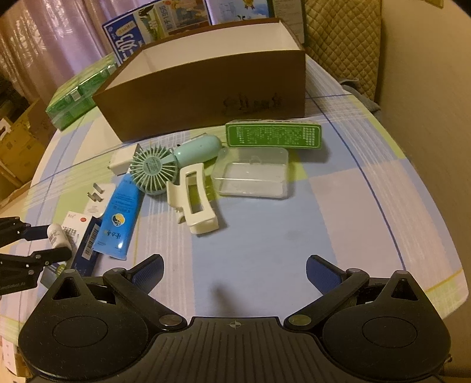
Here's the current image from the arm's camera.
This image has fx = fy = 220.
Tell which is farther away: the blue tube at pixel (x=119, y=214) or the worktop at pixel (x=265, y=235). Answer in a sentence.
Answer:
The blue tube is further away.
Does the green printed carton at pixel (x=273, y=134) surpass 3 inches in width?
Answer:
no
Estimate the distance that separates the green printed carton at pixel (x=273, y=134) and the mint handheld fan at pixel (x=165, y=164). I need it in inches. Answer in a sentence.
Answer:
It's about 5.4 inches.
